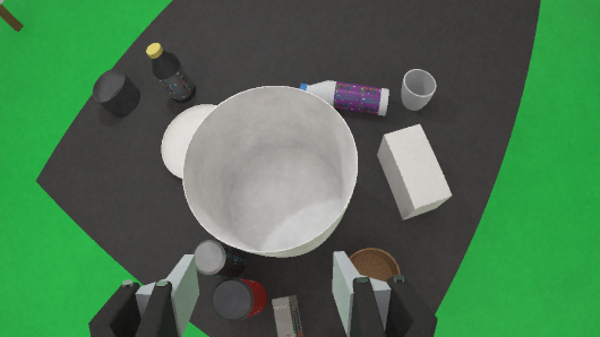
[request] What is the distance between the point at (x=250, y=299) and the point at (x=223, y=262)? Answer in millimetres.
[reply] about 66 mm
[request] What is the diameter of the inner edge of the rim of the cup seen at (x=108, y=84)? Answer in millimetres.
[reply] about 92 mm
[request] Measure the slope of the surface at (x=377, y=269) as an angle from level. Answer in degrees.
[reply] about 0°
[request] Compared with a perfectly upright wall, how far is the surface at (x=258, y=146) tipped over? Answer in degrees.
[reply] about 5°
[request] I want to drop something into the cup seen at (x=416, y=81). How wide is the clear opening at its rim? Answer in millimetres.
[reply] about 61 mm
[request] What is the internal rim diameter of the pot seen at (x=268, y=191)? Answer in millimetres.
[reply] about 234 mm
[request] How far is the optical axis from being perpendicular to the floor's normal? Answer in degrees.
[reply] about 69°
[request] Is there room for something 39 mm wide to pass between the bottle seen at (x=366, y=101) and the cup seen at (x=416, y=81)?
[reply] no
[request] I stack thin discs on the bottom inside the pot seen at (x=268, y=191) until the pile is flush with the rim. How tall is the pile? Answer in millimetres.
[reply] about 196 mm
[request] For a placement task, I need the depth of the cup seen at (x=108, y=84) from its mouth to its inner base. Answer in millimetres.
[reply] about 71 mm
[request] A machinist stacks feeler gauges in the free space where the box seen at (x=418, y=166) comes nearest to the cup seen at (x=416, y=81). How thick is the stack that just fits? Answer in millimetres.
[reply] about 71 mm
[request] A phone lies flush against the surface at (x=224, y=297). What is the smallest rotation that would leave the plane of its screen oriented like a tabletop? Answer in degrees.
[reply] about 0°
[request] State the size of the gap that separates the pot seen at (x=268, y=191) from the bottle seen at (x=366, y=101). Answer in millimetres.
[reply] about 94 mm
